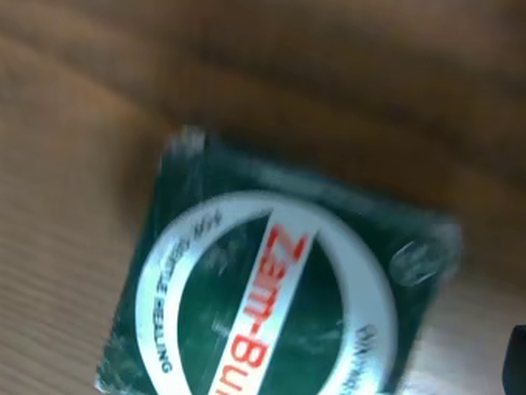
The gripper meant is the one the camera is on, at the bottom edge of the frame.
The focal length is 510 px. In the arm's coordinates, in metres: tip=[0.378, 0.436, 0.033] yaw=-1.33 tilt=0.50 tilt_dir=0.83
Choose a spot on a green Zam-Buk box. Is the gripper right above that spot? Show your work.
Green Zam-Buk box: pixel (274, 307)
Going straight down, the gripper lands at: (248, 366)
Gap right in the picture ≈ 0.005 m
Gap up in the picture ≈ 0.013 m
Picture right, in the arm's axes = (cos(yaw), sin(yaw)) = (cos(-1.33), sin(-1.33)) = (0.238, -0.971)
Picture up, in the arm's axes = (-sin(yaw), cos(yaw)) = (0.971, 0.238)
Move = gap right × picture right + gap up × picture up = 0.005 × (0.238, -0.971) + 0.013 × (0.971, 0.238) = (0.014, -0.002) m
New position = tip + move = (0.378, 0.436) + (0.014, -0.002) = (0.392, 0.434) m
Distance to move = √(0.014² + (-0.002)²) = 0.014 m
Lined up (within 0.02 m)? 0.014 < 0.02, so yes
